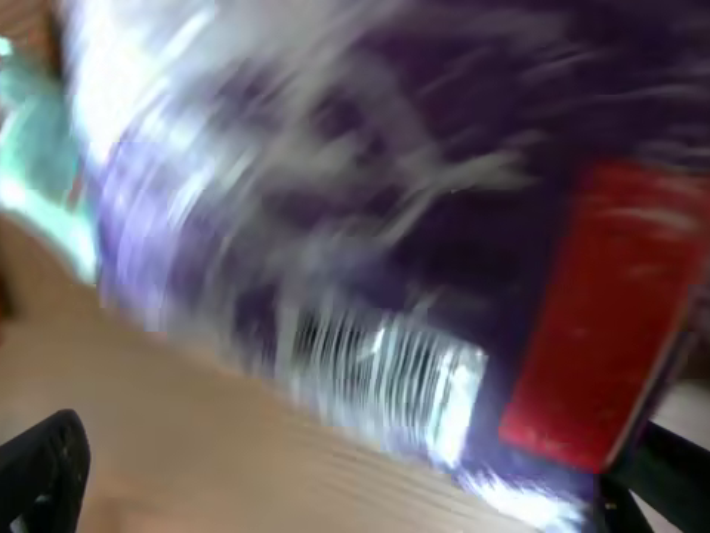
The surface at column 252, row 464 from the surface at column 8, row 424, distance? Answer in cm.

Approximately 36.5 cm

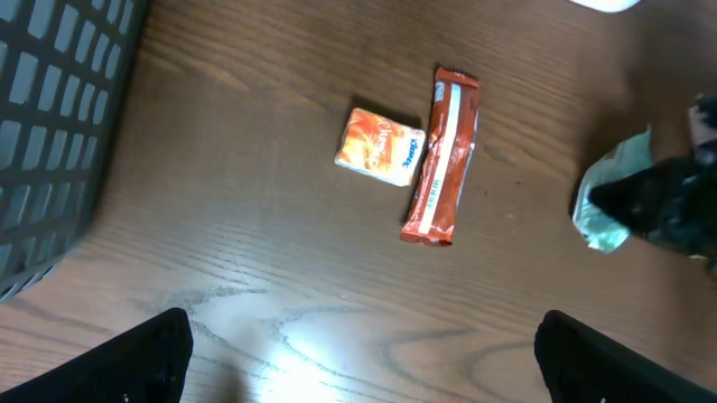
The red-brown bar @ column 443, row 158 from the orange sachet @ column 380, row 146, distance? Answer in cm.

Approximately 6.2 cm

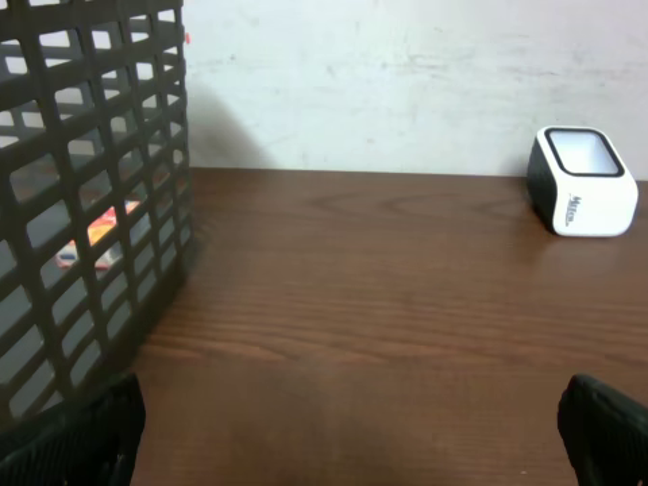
The surface at column 280, row 118 from the scanner @ column 583, row 182, distance? Answer in cm.

Approximately 37.5 cm

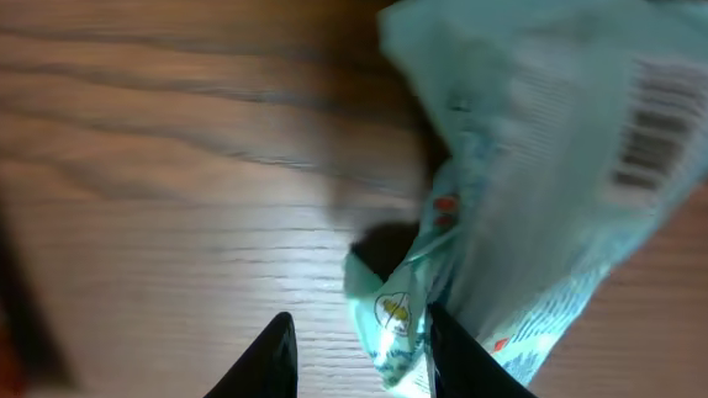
The mint-green packet @ column 539, row 163 from the barcode @ column 656, row 126, distance? Answer in cm.

Approximately 2.7 cm

